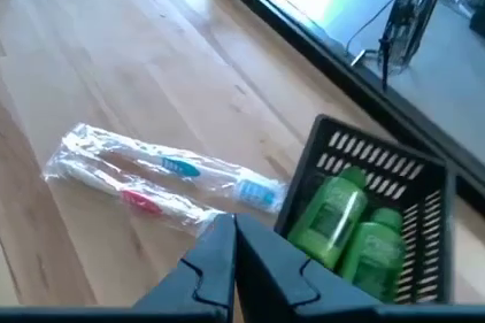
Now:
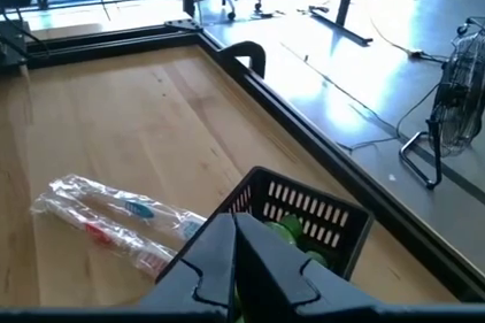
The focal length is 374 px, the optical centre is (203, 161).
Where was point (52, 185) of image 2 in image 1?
[65, 142]
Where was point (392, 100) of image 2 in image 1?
[340, 16]
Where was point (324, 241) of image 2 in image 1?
[385, 194]
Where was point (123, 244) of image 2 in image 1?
[178, 214]
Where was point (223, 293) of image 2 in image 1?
on the gripper
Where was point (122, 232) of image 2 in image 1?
[172, 199]
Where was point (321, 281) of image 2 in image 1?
on the gripper
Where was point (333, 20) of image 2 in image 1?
out of view
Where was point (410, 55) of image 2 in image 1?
out of view
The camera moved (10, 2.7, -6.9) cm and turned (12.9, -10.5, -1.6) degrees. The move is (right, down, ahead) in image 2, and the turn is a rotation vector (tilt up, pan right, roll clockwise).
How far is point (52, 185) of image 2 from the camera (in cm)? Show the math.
Same point in image 1: (65, 142)
Lens distortion: small
Without the rotation = (65, 142) rotated by (-12.9, 10.5, 1.6) degrees = (137, 223)
Disparity in x = 137 - 52 = 85 px
Pixels from centre = 137 - 203 = -66 px
Depth = (focal length × move right - pixels from centre × move ahead) / disparity = (374 × 10 - (-66) × (-6.9)) / 85 = (3740 - 455.4) / 85 = 3284.6 / 85 = 38.6 cm
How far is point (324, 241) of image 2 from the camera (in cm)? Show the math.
Same point in image 1: (385, 194)
Lens distortion: small
Without the rotation = (385, 194) rotated by (-12.9, 10.5, 1.6) degrees = (490, 299)
Disparity in x = 490 - 324 = 166 px
Pixels from centre = 490 - 203 = 287 px
Depth = (focal length × move right - pixels from centre × move ahead) / disparity = (374 × 10 - 287 × (-6.9)) / 166 = (3740 - (-1980.3)) / 166 = 5720.3 / 166 = 34.5 cm
